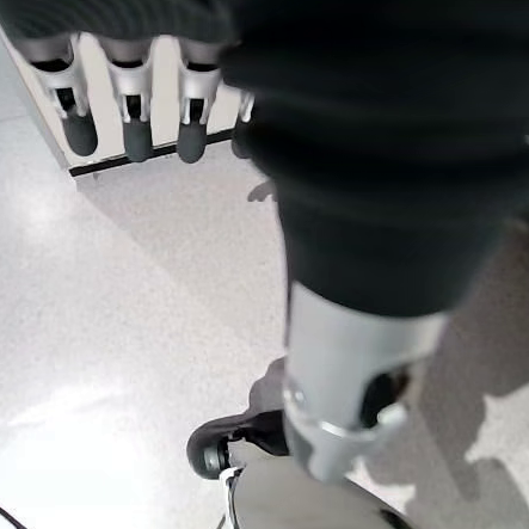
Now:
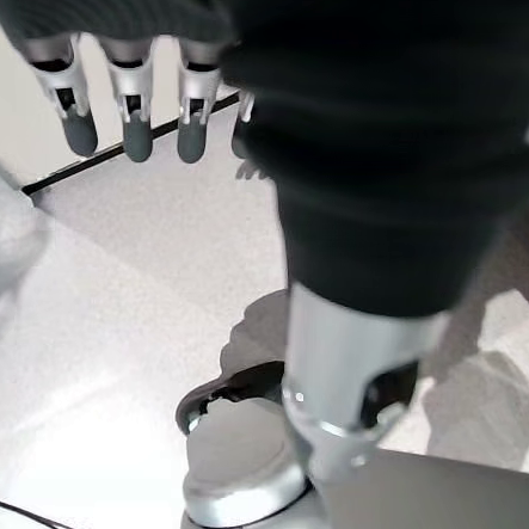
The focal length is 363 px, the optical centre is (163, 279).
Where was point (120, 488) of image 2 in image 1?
[112, 511]
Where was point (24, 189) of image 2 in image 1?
[72, 170]
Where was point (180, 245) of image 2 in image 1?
[225, 260]
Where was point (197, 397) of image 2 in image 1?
[216, 431]
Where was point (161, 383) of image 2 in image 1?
[178, 406]
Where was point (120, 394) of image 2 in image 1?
[131, 408]
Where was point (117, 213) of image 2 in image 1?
[163, 213]
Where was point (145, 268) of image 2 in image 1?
[182, 277]
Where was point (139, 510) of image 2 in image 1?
out of view
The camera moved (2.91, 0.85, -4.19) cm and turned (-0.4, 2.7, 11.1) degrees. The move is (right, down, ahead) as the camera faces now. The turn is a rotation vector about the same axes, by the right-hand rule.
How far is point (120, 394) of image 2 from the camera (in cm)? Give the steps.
In image 1: (131, 408)
Lens distortion: small
With the camera's turn undone = (131, 408) rotated by (0.4, -2.7, -11.1) degrees = (139, 411)
Parallax in x = 139 - 120 = 19 px
Pixels from centre = 139 - 163 = -24 px
Depth = (focal length * move right - pixels from centre * move ahead) / parallax = (363 * 2.91 - (-24) * (-4.19)) / 19 = (1056.33 - 100.56) / 19 = 955.77 / 19 = 50.3 cm
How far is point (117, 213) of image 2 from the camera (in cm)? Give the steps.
In image 1: (163, 213)
Lens distortion: small
With the camera's turn undone = (163, 213) rotated by (0.4, -2.7, -11.1) degrees = (133, 213)
Parallax in x = 133 - 117 = 16 px
Pixels from centre = 133 - 163 = -30 px
Depth = (focal length * move right - pixels from centre * move ahead) / parallax = (363 * 2.91 - (-30) * (-4.19)) / 16 = (1056.33 - 125.7) / 16 = 930.63 / 16 = 58.2 cm
